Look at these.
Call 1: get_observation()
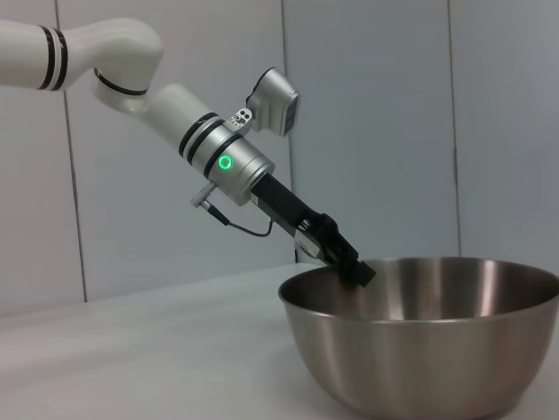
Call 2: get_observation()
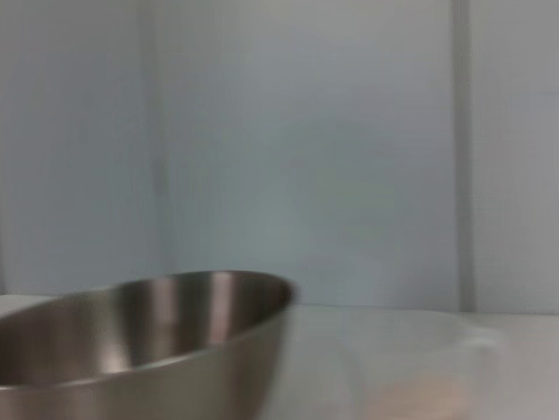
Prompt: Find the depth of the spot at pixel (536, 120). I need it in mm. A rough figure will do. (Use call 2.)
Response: 520 mm.

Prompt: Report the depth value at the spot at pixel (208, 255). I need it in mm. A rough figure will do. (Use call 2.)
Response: 711 mm.

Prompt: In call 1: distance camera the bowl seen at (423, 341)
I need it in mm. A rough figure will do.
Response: 355 mm.

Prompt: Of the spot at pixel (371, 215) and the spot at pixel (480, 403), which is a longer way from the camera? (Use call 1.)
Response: The spot at pixel (371, 215).

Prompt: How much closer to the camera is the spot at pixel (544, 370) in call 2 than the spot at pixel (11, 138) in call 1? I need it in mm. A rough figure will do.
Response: 318 mm.

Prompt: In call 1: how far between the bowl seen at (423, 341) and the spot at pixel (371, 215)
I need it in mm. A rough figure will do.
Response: 546 mm.

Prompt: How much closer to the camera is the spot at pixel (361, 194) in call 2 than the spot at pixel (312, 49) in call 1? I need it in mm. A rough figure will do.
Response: 360 mm.

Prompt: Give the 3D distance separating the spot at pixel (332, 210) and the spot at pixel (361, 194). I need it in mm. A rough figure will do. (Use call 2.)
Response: 41 mm.

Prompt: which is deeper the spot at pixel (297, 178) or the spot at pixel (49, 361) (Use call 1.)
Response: The spot at pixel (297, 178).

